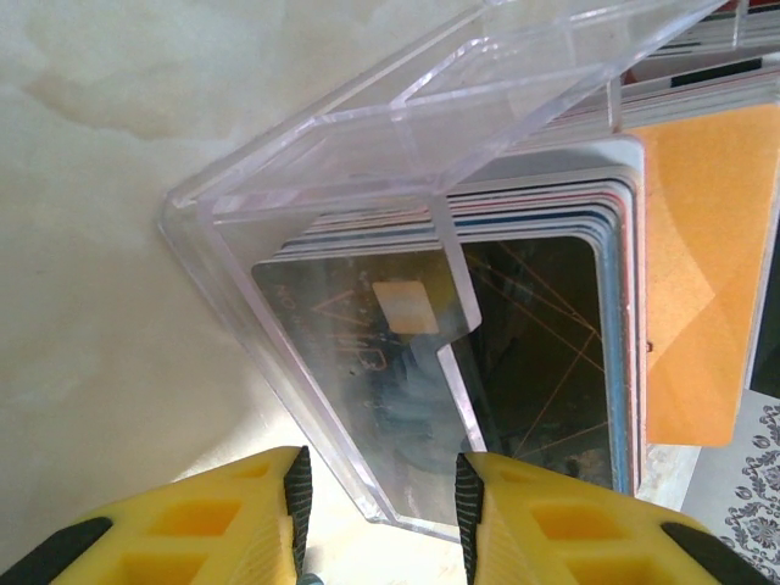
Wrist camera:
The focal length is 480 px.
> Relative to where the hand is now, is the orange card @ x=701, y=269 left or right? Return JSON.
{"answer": "right"}
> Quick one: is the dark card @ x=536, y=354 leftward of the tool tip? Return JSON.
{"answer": false}
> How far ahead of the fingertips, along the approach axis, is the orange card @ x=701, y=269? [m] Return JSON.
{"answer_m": 0.013}
